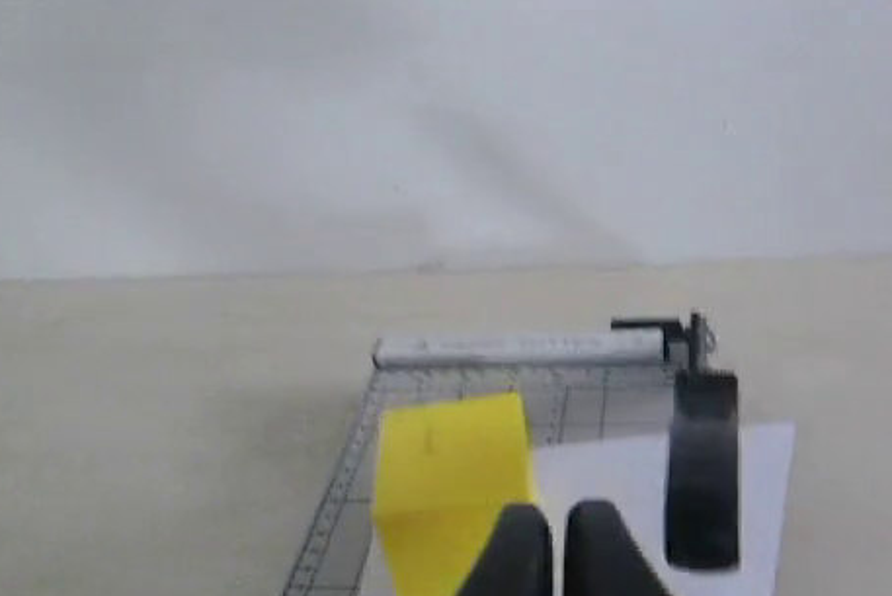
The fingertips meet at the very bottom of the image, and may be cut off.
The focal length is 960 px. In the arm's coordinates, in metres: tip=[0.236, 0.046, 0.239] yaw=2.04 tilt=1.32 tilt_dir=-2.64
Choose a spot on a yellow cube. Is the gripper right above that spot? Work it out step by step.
Yellow cube: pixel (453, 460)
Spot straight below the gripper: below the image
Offset right in the image ≈ -0.061 m
Offset up in the image ≈ 0.198 m
Image right, in the arm's axes = (cos(yaw), sin(yaw)) = (cos(2.04), sin(2.04)) = (-0.452, 0.892)
Image up, in the arm's axes = (-sin(yaw), cos(yaw)) = (-0.892, -0.452)
Move = offset right × image right + offset up × image up = -0.061 × (-0.452, 0.892) + 0.198 × (-0.892, -0.452) = (-0.149, -0.144) m
New position = tip + move = (0.236, 0.046) + (-0.149, -0.144) = (0.087, -0.098) m
Distance to move = √((-0.149)² + (-0.144)²) = 0.207 m
Lined up (within 0.02 m)? 0.207 ≥ 0.02, so no
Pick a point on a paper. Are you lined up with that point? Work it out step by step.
Paper: pixel (609, 469)
Spot straight below the gripper: below the image
Offset right in the image ≈ -0.002 m
Offset up in the image ≈ 0.246 m
Image right, in the arm's axes = (cos(yaw), sin(yaw)) = (cos(2.04), sin(2.04)) = (-0.452, 0.892)
Image up, in the arm's axes = (-sin(yaw), cos(yaw)) = (-0.892, -0.452)
Move = offset right × image right + offset up × image up = -0.002 × (-0.452, 0.892) + 0.246 × (-0.892, -0.452) = (-0.219, -0.113) m
New position = tip + move = (0.236, 0.046) + (-0.219, -0.113) = (0.017, -0.067) m
Distance to move = √((-0.219)² + (-0.113)²) = 0.246 m
Lined up (within 0.02 m)? 0.246 ≥ 0.02, so no
